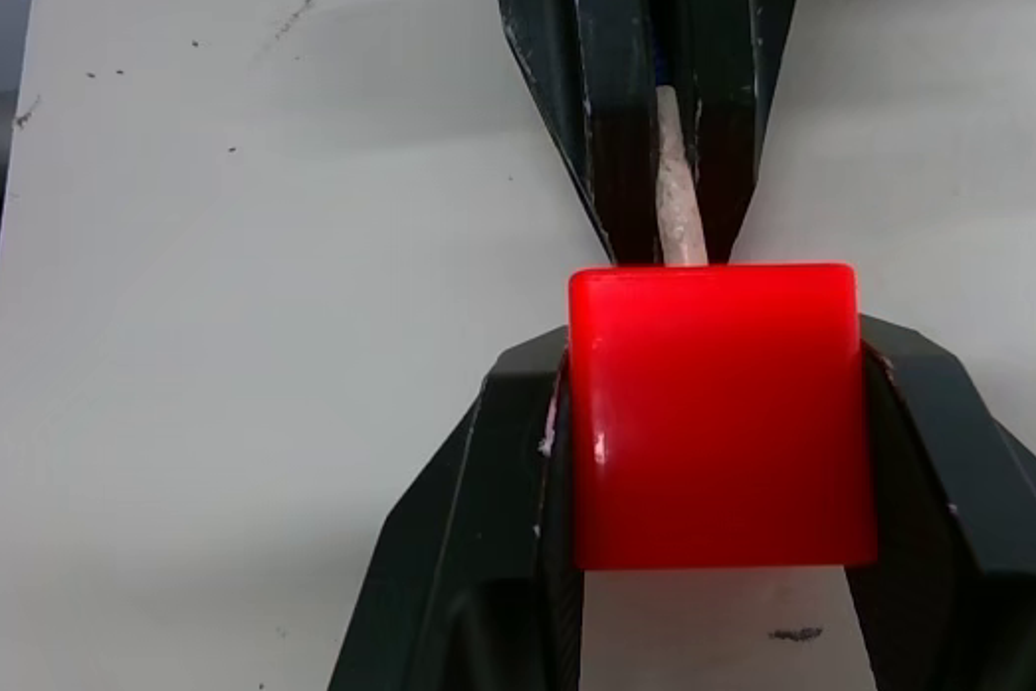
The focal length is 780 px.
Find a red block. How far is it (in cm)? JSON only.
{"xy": [718, 418], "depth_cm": 7.6}
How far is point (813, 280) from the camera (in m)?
0.079
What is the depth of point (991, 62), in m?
0.118
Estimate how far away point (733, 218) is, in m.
0.098
